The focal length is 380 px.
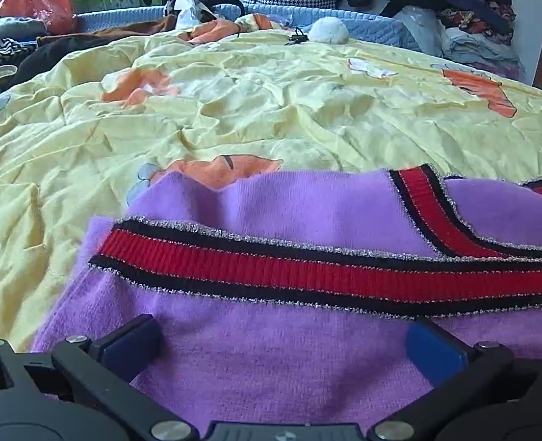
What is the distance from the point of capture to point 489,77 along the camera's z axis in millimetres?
478

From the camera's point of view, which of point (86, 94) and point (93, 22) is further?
point (93, 22)

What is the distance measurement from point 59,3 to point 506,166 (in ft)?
4.35

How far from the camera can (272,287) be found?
0.501 ft

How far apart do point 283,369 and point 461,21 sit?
6.238 feet

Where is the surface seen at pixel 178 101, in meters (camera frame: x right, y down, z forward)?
(-0.082, -0.105, 0.319)

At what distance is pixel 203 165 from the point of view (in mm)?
242

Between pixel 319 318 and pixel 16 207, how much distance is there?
19.7cm

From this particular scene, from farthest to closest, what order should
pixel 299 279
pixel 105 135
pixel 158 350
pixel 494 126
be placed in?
pixel 494 126 > pixel 105 135 > pixel 299 279 > pixel 158 350

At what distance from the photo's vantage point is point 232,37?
1.796 feet

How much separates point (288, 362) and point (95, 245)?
4.33 inches

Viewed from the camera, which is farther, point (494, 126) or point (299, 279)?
point (494, 126)

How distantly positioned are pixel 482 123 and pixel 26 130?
0.44 m

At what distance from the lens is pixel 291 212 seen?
201 mm

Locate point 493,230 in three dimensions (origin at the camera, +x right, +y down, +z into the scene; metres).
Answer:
(0.127, 0.005, 0.191)

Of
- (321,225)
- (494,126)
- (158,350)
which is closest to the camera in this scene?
(158,350)

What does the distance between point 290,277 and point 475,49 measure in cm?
187.8

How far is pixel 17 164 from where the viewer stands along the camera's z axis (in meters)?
0.25

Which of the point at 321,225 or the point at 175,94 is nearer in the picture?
the point at 321,225

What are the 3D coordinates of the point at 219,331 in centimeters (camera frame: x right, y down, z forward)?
(-2.0, 4.1, 13.8)

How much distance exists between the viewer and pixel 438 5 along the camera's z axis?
4.868ft

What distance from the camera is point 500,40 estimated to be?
1498mm

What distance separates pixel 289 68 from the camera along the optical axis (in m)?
0.42
